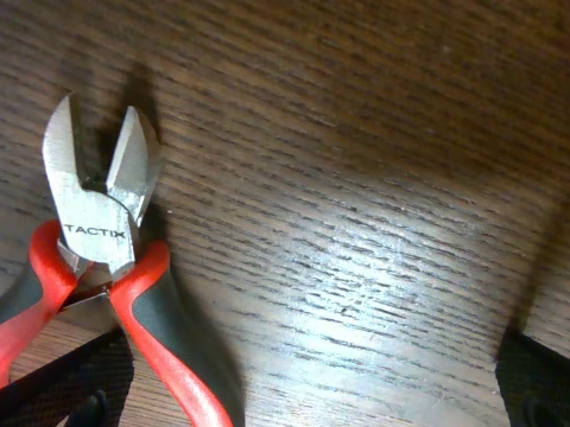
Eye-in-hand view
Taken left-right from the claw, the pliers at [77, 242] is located 4.2 centimetres to the left.
